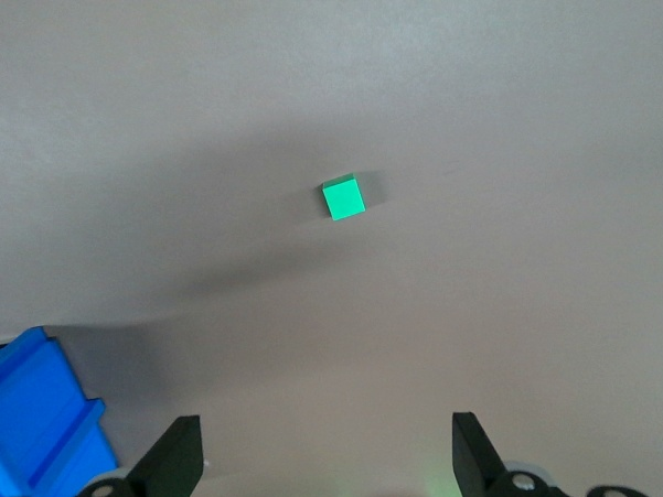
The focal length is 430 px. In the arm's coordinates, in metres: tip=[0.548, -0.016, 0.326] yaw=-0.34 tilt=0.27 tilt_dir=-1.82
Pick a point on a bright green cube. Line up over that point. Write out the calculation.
Bright green cube: at (342, 192)
Going straight down, the gripper lands at: (334, 215)
Gap right in the picture ≈ 0.008 m
Gap up in the picture ≈ 0.024 m
Picture right, in the arm's axes = (cos(yaw), sin(yaw)) = (cos(-0.34), sin(-0.34)) = (0.943, -0.333)
Picture up, in the arm's axes = (-sin(yaw), cos(yaw)) = (0.333, 0.943)
Move = gap right · picture right + gap up · picture up = 0.008 · (0.943, -0.333) + 0.024 · (0.333, 0.943) = (0.016, 0.020) m
Target = tip + move = (0.548, -0.016) + (0.016, 0.020) = (0.564, 0.004) m
Length of the move = √(0.016² + 0.020²) = 0.026 m
Lined up to begin with (within 0.02 m)? 0.026 ≥ 0.02, so no
